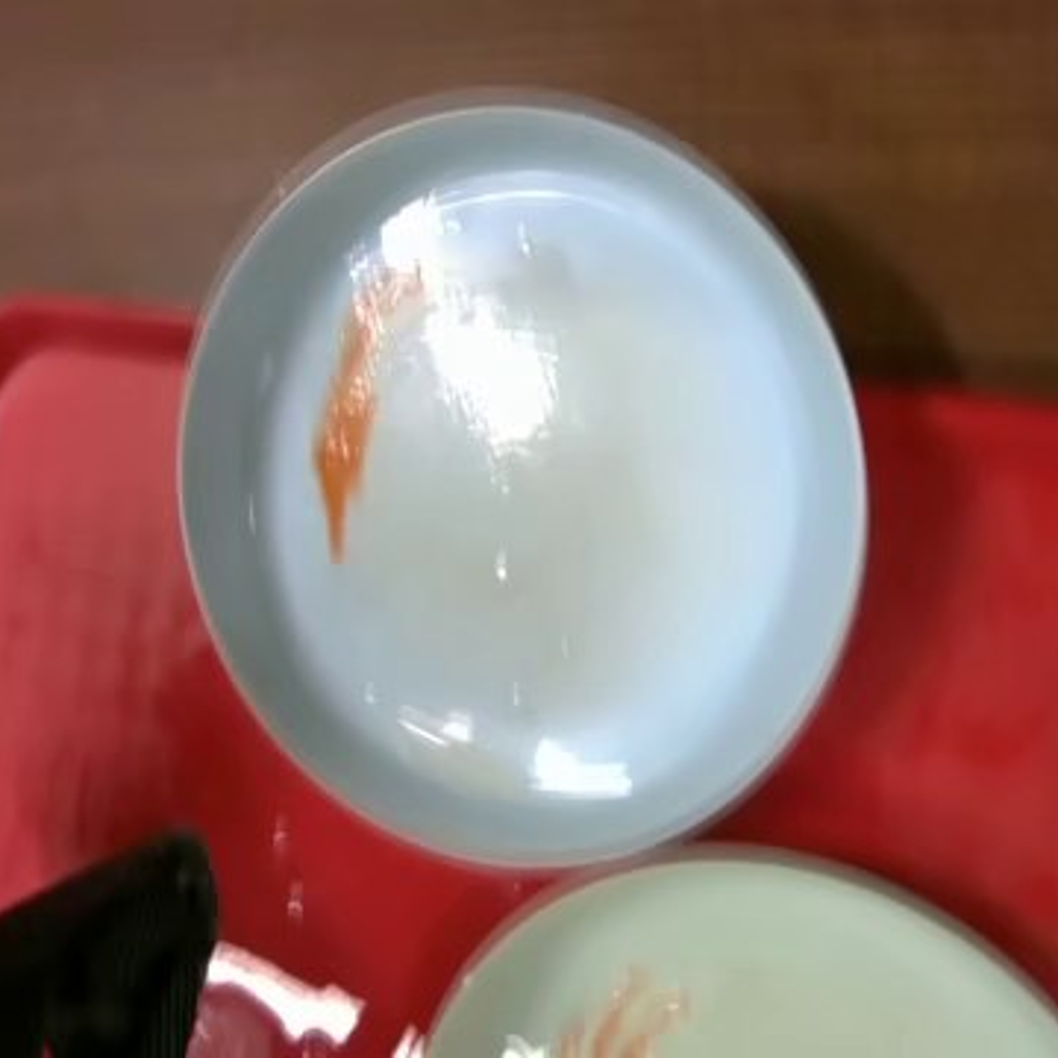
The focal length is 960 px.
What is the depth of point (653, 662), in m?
0.239
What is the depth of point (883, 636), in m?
0.236
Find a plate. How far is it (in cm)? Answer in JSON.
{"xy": [533, 630], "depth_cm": 25.6}
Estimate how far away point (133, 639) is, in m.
0.298
